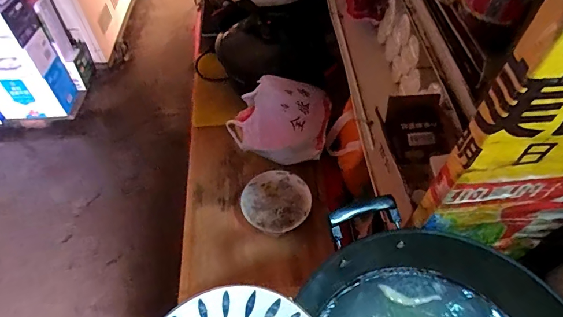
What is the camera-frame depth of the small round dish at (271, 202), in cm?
97.3
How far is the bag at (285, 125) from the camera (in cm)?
102.7
